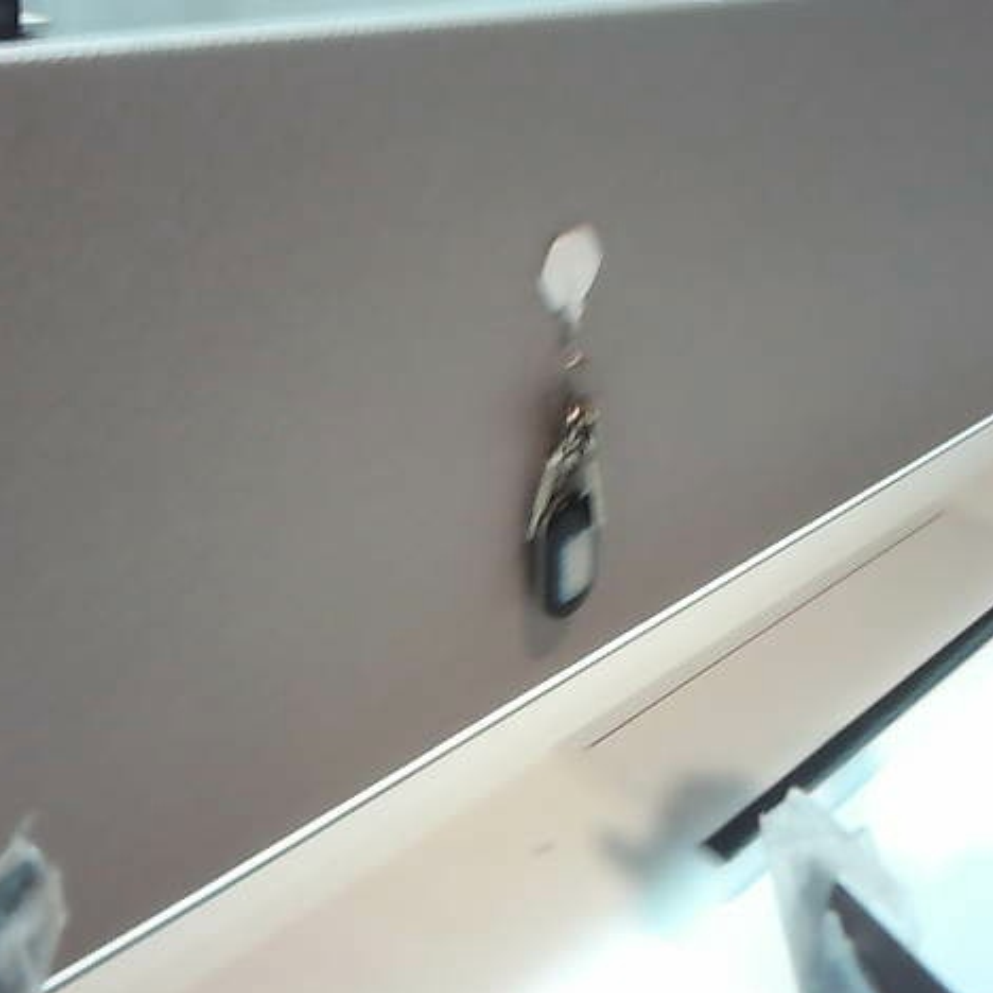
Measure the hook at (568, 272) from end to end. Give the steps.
Physical size ≈ 3.6 cm
Opposite edges: (552, 312), (587, 226)
Size in the image = sqrt((587 - 552)^2 + (312 - 226)^2) = 93 px
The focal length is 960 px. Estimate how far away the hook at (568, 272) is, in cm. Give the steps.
Depth = focal length * physical size / size in the image = 960 * 3.6 / 93 = 37.2 cm
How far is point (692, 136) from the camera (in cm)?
40.4
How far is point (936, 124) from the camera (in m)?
0.52
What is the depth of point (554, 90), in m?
0.35
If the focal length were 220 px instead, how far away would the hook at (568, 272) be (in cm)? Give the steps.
Depth = focal length * physical size / size in the image = 220 * 3.6 / 93 = 8.5 cm
